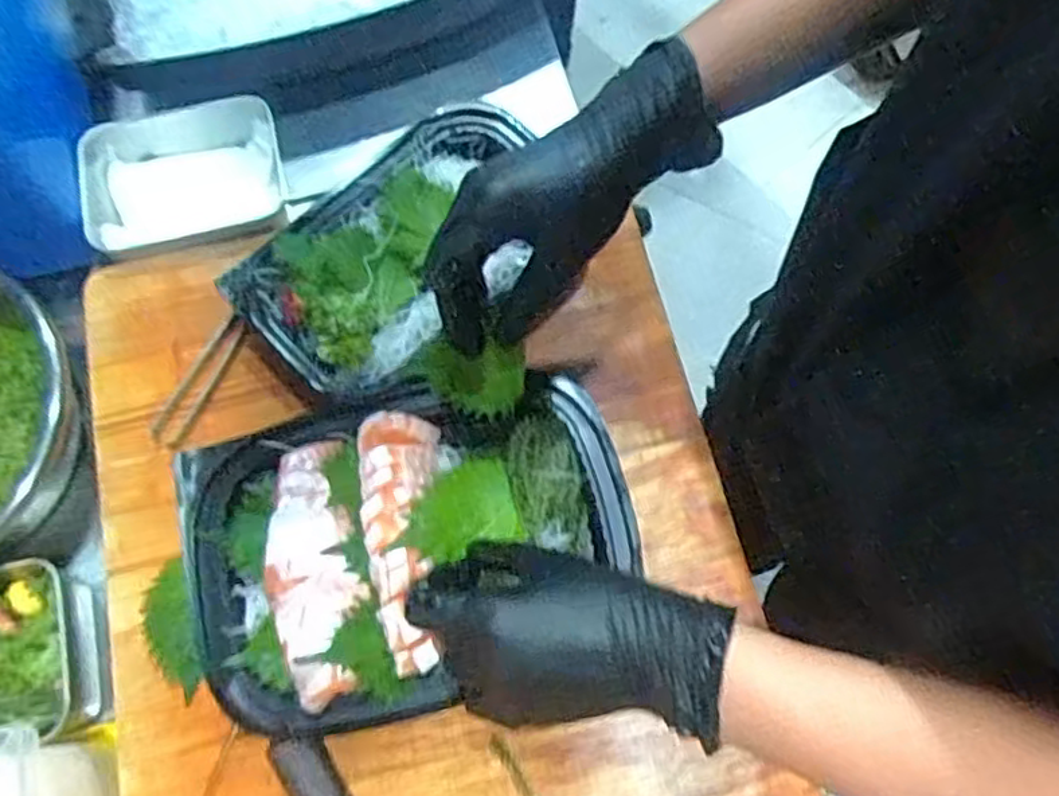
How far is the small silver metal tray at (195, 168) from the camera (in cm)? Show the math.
Opposite edges: (79, 197), (281, 156)
Actual size: about 15.3 cm
Apparent size = sqrt((281 - 79)^2 + (197 - 156)^2) = 206 px
Focal length: about 800 px
Distance = focal length * actual size / apparent size = 800 * 15.3 / 206 = 59.4 cm
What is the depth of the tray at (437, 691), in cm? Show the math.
Opposite edges: (192, 596), (634, 512)
Actual size: about 26.0 cm
Apparent size = sqrt((634 - 192)^2 + (596 - 512)^2) = 450 px
Distance = focal length * actual size / apparent size = 800 * 26.0 / 450 = 46.2 cm
